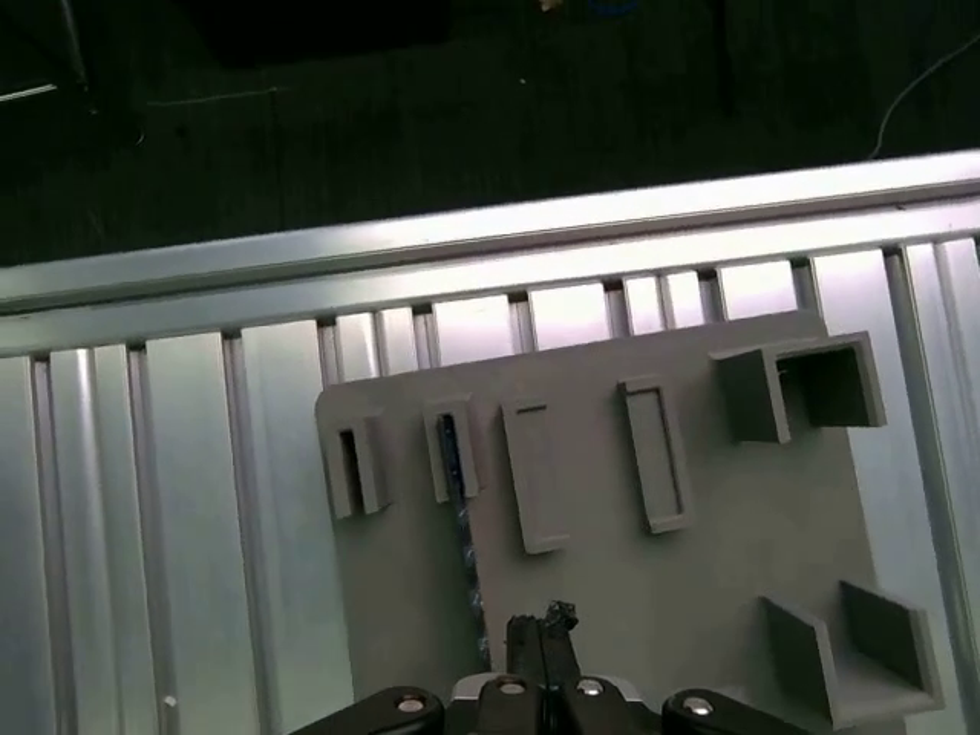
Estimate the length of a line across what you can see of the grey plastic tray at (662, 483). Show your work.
Actual size ≈ 20.6 cm
Edges: (345, 594), (863, 520)
Apparent size = √((863 − 345)² + (594 − 520)²) = 523 px
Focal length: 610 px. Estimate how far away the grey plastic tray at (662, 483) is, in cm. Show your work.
Depth = focal length × actual size / apparent size = 610 × 20.6 / 523 = 24.0 cm
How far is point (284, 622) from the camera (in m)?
0.238
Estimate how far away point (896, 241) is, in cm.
25.2
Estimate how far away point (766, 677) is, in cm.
23.4
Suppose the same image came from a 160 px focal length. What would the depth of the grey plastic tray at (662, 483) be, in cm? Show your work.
Depth = focal length × actual size / apparent size = 160 × 20.6 / 523 = 6.3 cm
